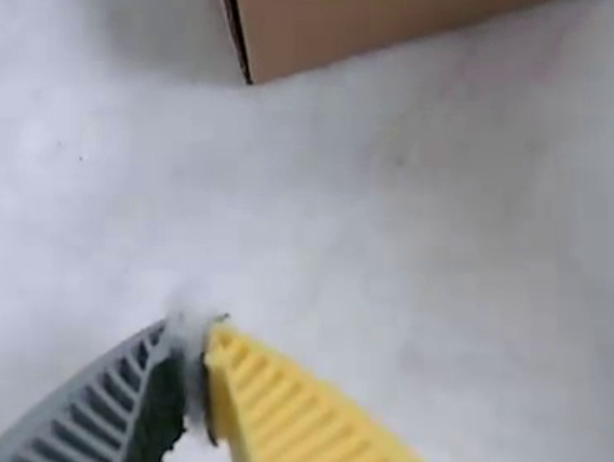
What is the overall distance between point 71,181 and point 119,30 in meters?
0.044

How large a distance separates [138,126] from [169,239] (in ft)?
0.101

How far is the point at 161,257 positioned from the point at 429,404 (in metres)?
0.067

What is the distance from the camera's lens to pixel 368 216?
173 mm

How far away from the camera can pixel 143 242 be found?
0.172 metres

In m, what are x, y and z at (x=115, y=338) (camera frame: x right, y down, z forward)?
(-0.043, 0.024, 0.165)

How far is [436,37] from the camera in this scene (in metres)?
0.189

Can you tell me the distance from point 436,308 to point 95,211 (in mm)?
82

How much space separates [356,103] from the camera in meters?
0.183

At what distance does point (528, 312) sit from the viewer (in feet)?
0.544

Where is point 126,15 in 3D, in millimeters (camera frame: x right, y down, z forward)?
(-48, -57, 192)

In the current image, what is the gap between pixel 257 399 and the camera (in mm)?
111

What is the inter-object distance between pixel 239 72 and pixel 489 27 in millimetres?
63

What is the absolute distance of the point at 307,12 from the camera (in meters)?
0.164

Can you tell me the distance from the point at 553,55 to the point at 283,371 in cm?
11.4

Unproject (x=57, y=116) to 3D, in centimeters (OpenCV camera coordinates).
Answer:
(-6.3, -2.9, 18.3)

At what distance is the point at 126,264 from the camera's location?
0.559ft

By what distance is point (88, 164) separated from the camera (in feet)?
0.585
